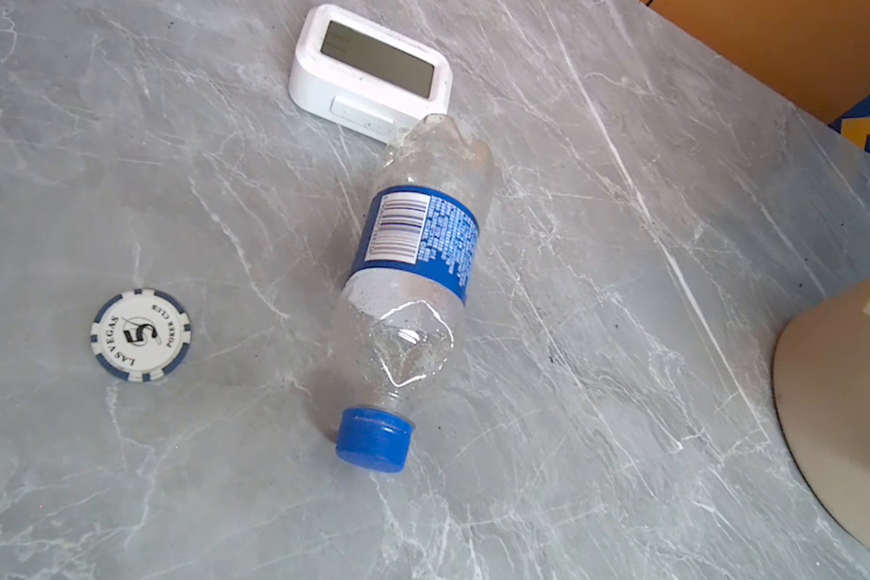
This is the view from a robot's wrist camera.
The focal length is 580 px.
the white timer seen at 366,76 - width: 59 mm
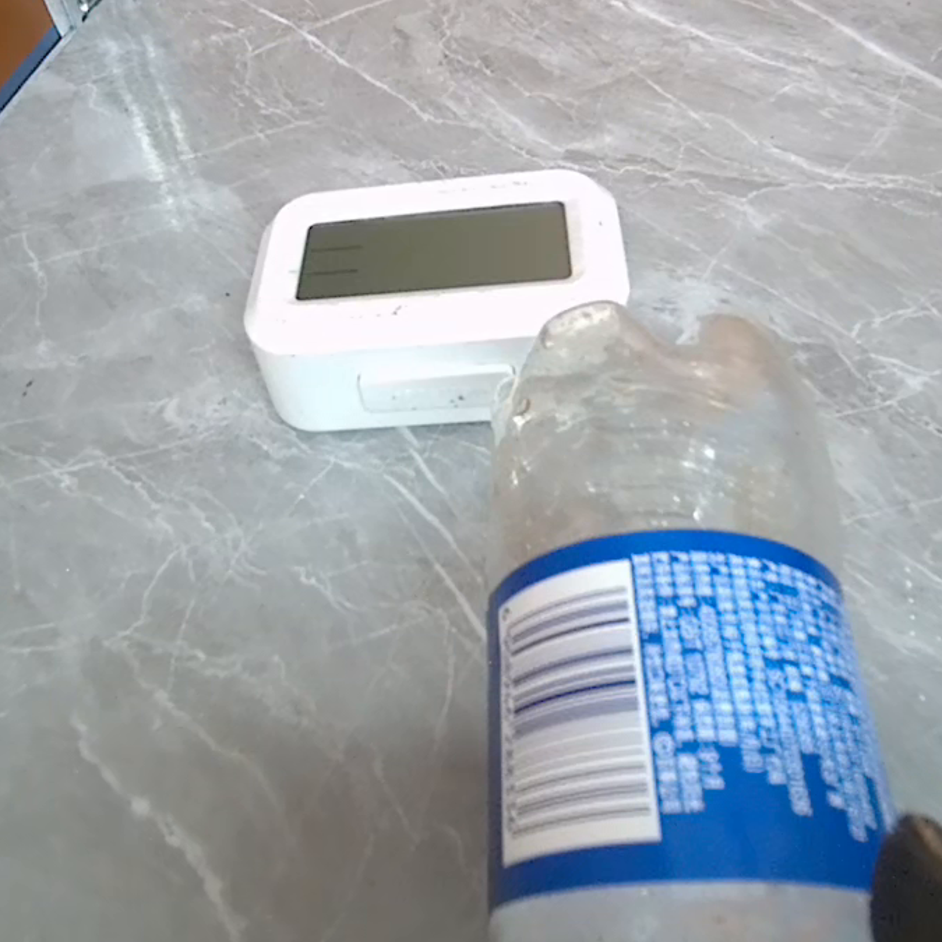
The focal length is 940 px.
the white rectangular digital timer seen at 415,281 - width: 58 mm
